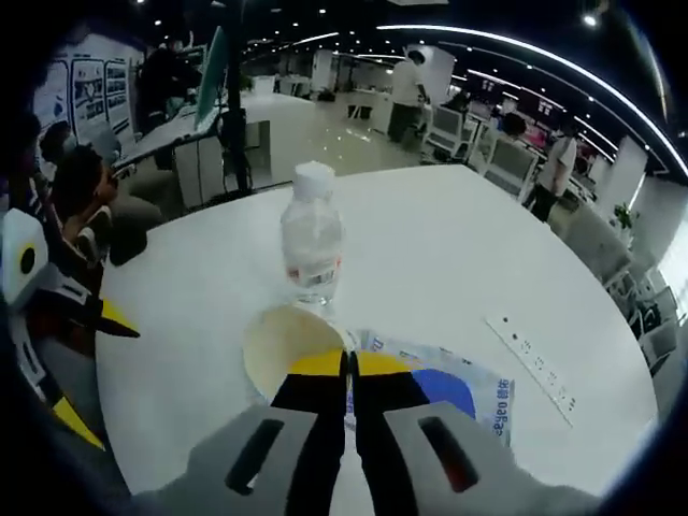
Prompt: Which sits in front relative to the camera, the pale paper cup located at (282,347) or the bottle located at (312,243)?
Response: The pale paper cup

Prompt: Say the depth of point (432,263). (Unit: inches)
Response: 14.7 inches

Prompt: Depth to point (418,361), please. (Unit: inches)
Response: 9.3 inches

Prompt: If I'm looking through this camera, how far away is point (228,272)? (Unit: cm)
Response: 30.6 centimeters

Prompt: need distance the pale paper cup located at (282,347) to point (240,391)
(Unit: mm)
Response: 138 millimeters

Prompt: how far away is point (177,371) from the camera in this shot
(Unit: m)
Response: 0.189 meters

